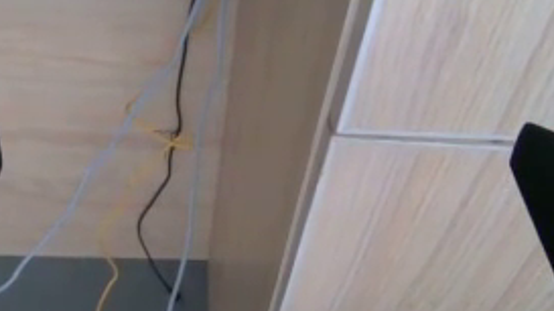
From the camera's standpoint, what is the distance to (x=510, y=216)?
0.439 m

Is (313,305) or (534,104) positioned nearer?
(534,104)

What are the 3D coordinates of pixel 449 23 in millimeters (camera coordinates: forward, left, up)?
(325, -80, 60)

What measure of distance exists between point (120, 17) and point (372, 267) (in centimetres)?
56.6

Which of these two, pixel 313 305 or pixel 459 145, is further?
pixel 313 305

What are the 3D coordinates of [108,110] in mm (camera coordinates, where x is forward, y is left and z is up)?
(1011, 247, 66)

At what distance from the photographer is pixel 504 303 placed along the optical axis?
518 millimetres

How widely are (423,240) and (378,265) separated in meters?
0.036

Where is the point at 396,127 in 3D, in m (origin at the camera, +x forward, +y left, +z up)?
(0.373, -0.064, 0.015)

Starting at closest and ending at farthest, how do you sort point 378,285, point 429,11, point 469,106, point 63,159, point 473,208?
1. point 429,11
2. point 469,106
3. point 473,208
4. point 378,285
5. point 63,159

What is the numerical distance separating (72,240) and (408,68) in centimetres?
100.1

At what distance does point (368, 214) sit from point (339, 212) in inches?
0.69

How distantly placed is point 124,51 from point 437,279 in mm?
598

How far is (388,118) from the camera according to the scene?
1.204ft

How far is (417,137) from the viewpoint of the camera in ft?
1.246

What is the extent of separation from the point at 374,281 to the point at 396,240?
0.160ft

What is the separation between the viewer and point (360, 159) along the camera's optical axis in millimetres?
389

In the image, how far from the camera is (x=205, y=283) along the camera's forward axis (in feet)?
4.111

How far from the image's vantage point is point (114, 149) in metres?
1.069

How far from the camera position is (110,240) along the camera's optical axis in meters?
1.229

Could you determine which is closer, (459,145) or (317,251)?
(459,145)

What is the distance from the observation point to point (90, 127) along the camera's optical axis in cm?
103.3

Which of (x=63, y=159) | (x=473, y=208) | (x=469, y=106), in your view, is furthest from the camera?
(x=63, y=159)
